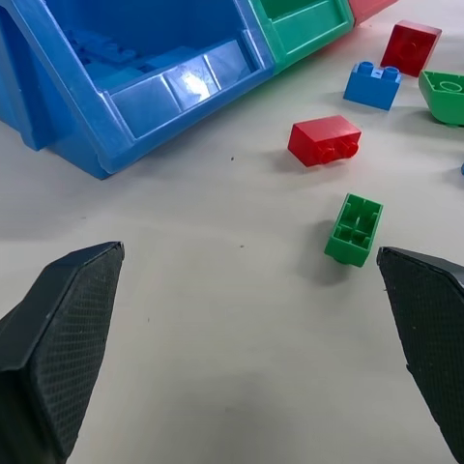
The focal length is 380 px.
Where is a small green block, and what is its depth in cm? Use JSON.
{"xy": [355, 227], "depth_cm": 15.8}
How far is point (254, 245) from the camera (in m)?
0.163
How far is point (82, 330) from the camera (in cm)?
7.4
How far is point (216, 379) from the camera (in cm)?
11.8
